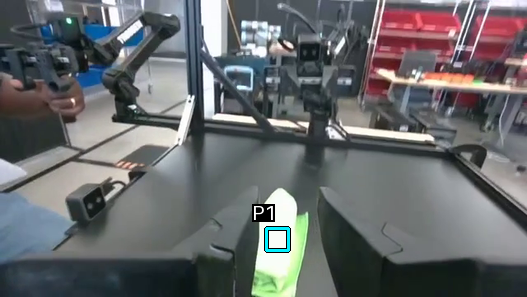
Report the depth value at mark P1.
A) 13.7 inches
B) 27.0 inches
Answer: A) 13.7 inches
